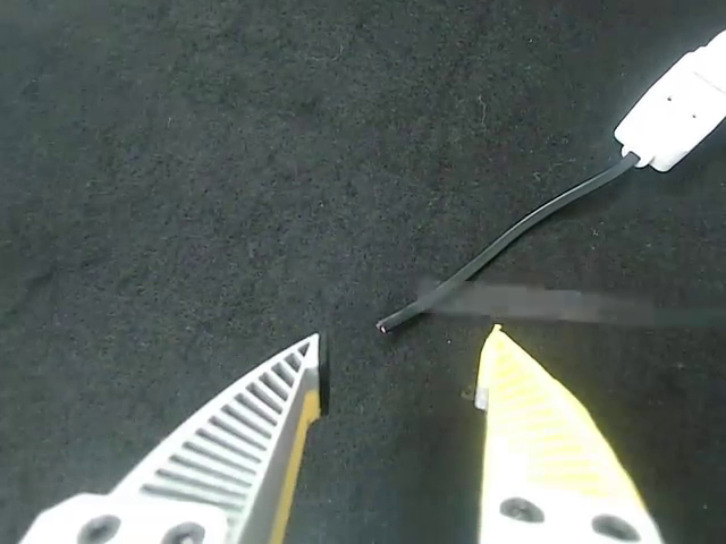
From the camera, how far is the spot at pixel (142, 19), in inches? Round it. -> Roughly 9 in.
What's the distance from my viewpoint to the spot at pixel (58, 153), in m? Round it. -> Roughly 0.22 m.
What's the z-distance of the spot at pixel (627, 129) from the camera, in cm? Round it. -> Roughly 21 cm.
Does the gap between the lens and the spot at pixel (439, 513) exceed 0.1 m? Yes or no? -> Yes.
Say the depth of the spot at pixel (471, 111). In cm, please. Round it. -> Roughly 22 cm.
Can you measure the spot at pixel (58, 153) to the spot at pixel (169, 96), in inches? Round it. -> Roughly 2 in.
